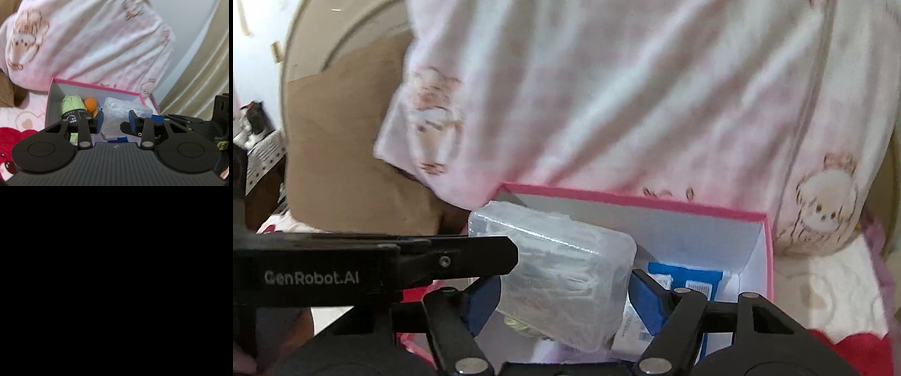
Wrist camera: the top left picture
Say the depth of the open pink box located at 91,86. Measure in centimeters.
27.8 centimeters
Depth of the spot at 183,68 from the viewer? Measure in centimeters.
80.0 centimeters
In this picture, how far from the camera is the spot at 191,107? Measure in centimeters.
61.5 centimeters
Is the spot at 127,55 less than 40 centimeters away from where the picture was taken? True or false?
True
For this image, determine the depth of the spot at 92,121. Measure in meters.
0.104 meters
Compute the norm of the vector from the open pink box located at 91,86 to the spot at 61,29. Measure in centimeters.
16.2 centimeters
